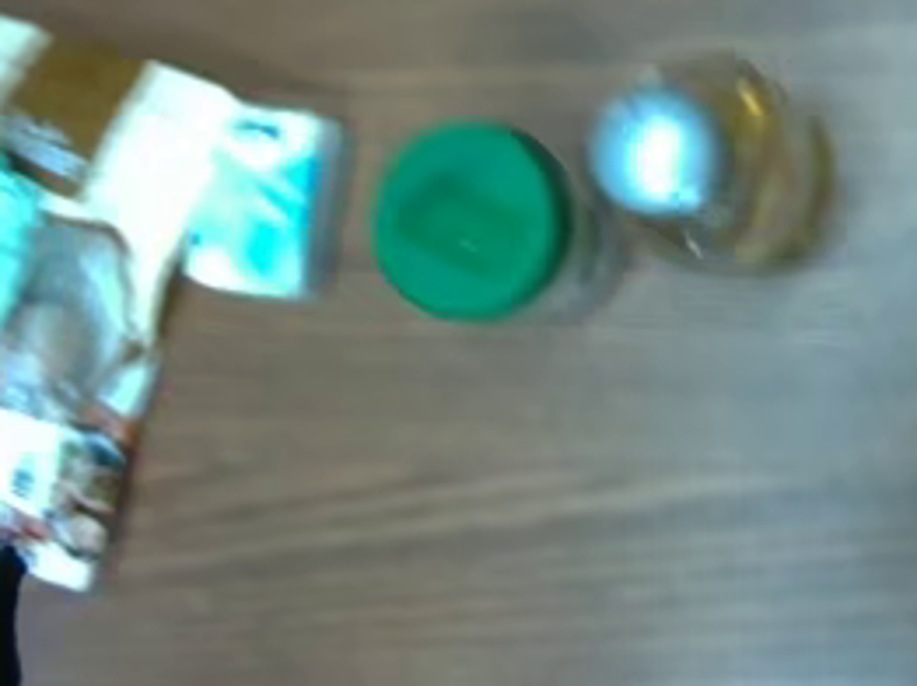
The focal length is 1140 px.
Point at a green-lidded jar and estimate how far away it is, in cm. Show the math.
Location: (495, 239)
Edges: (497, 124), (497, 320)
Apparent span = 320 - 124 = 196 px
Actual span ≈ 6.3 cm
Depth = focal length * actual span / apparent span = 1140 * 6.3 / 196 = 36.6 cm
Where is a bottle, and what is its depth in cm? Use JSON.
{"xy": [712, 162], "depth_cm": 27.0}
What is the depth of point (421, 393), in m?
0.458
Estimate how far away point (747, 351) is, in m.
0.420
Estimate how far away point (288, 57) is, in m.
0.487
